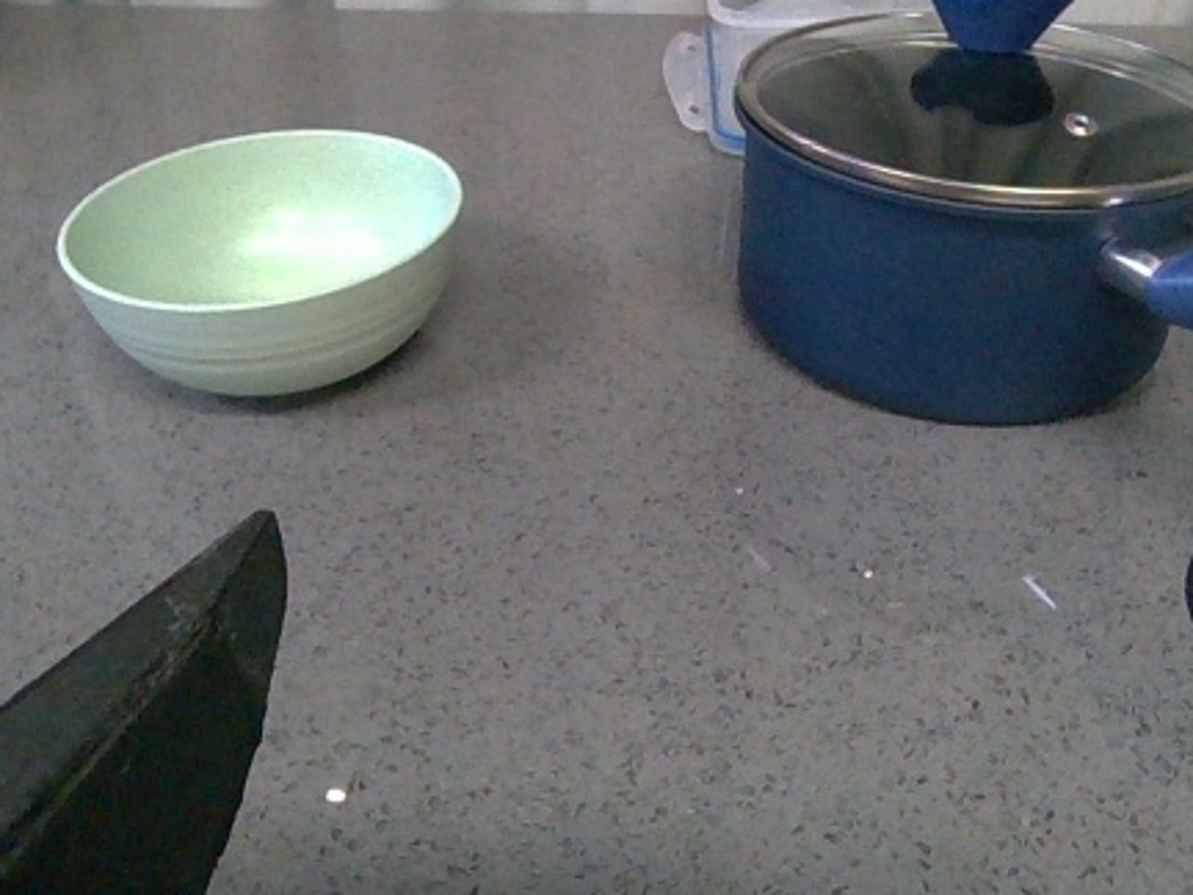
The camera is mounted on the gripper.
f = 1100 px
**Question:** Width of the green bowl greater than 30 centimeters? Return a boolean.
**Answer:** False

